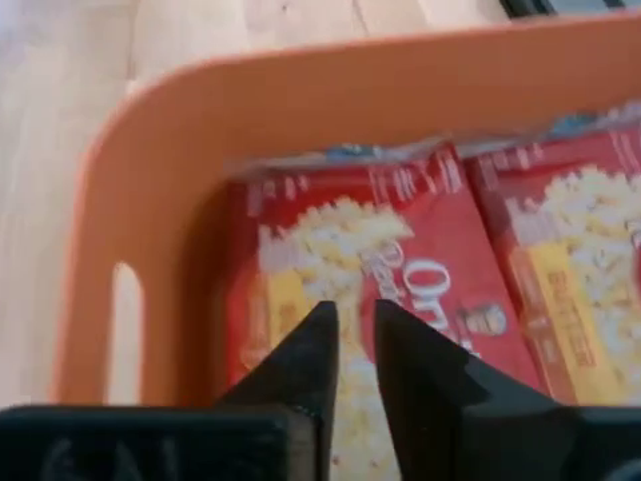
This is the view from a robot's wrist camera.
Can you tell me whether the red popcorn bag seen at (369, 286) or the spot at pixel (385, 380) is closer to the camera? Looks like the spot at pixel (385, 380).
is the spot at pixel (625, 290) further away than 11 cm from cam yes
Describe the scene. A dark gripper reaches over an orange plastic bin on a light wooden surface. Inside the bin are red packets with pale, popcorn-like food pictured on them. The image is somewhat blurry.
whats closer to the camera the spot at pixel (183, 286) or the spot at pixel (128, 60) The spot at pixel (183, 286), by the look of it.
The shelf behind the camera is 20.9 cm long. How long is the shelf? 20.9 cm
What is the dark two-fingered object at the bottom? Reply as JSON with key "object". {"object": "gripper"}
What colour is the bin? The bin is orange.
Of the spot at pixel (43, 372) and the spot at pixel (275, 456), which is a longer way from the camera? Probably the spot at pixel (43, 372).
